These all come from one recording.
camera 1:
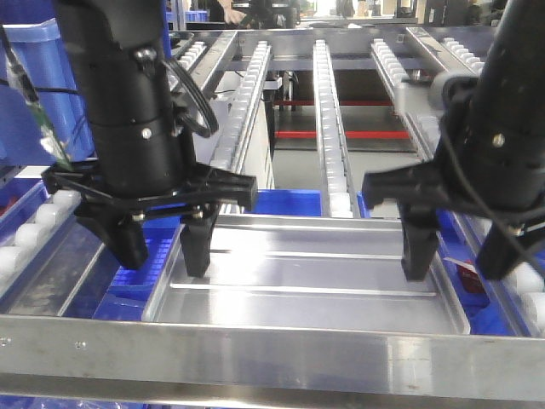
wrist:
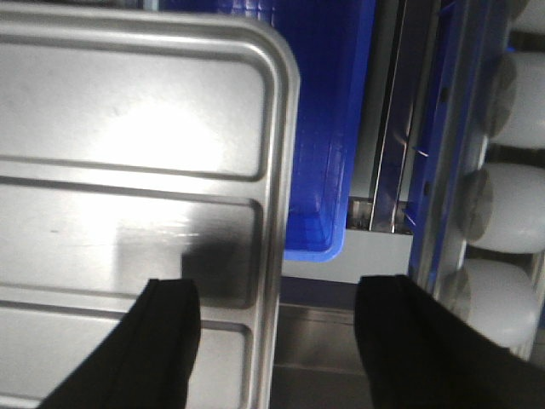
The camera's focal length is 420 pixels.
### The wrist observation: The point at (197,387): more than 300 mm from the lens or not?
no

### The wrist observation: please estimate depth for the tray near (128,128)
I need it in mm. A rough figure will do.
116

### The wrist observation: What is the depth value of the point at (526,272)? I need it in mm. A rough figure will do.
184

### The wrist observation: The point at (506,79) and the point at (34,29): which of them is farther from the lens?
point at (506,79)

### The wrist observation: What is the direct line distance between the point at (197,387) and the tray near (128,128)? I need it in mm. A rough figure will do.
87

